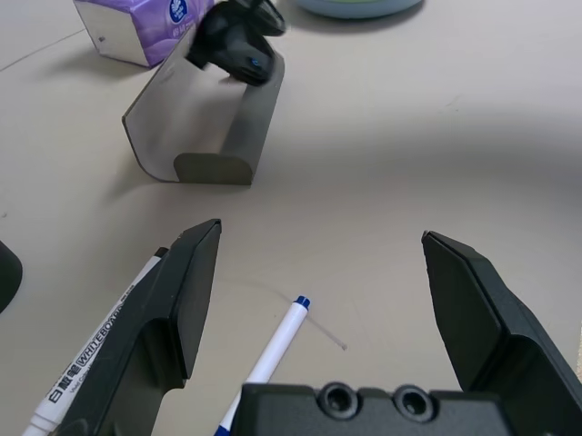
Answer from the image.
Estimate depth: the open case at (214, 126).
31.9cm
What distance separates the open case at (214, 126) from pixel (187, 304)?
25.7cm
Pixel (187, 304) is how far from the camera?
8.9cm
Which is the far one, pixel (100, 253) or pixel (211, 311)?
Pixel (100, 253)
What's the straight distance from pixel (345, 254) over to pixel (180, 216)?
12.0cm
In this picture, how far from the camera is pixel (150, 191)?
27.5cm
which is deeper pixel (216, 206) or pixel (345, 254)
Pixel (216, 206)
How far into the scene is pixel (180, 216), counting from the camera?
25.7cm
